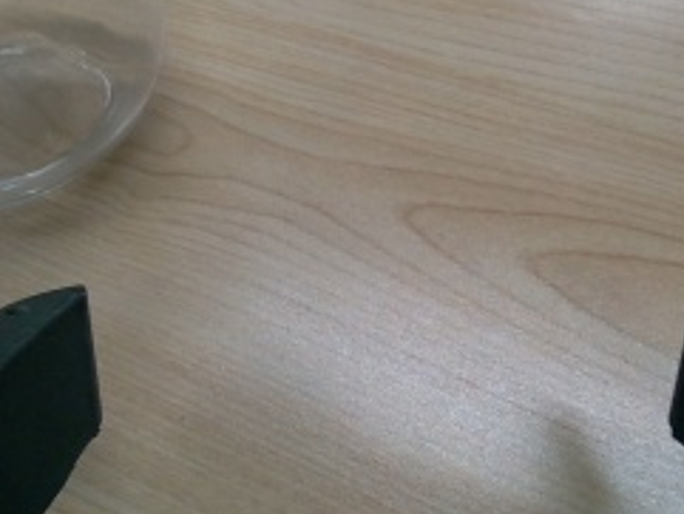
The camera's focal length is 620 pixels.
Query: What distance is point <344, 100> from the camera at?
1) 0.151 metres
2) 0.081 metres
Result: 1
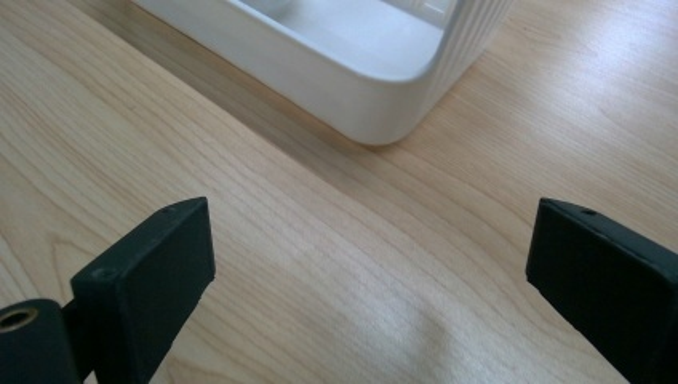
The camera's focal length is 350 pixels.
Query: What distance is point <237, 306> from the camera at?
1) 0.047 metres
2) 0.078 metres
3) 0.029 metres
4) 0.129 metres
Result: 4
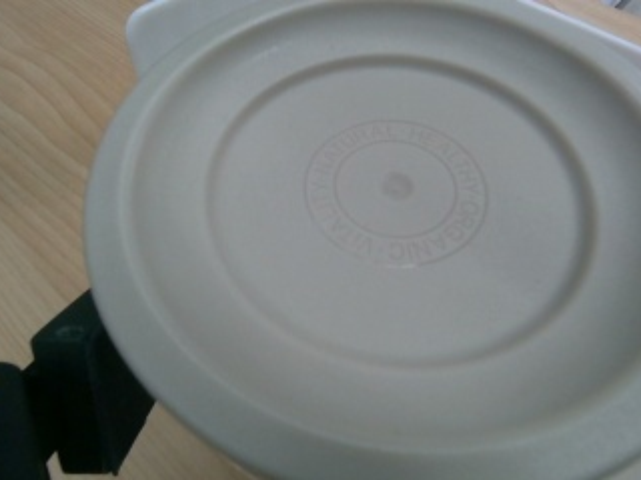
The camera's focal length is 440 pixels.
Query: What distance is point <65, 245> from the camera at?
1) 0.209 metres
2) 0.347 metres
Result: 1
